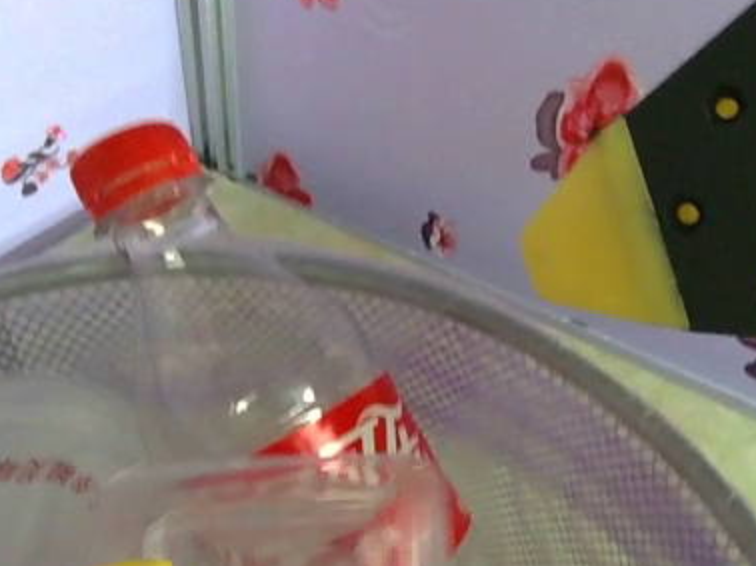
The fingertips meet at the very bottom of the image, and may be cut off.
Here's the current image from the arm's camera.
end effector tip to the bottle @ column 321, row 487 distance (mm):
87
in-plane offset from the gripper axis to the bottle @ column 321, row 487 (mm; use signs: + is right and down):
-33, 48
